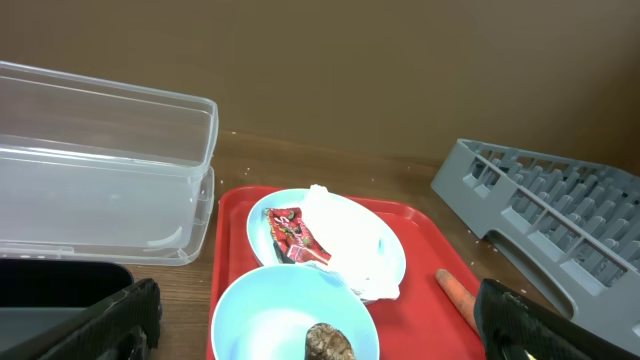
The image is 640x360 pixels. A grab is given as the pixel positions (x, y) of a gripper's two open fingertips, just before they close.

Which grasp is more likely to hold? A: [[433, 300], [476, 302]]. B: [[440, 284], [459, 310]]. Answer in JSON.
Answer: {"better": "A", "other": "too_narrow"}

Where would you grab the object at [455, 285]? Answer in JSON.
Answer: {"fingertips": [[429, 271], [474, 328]]}

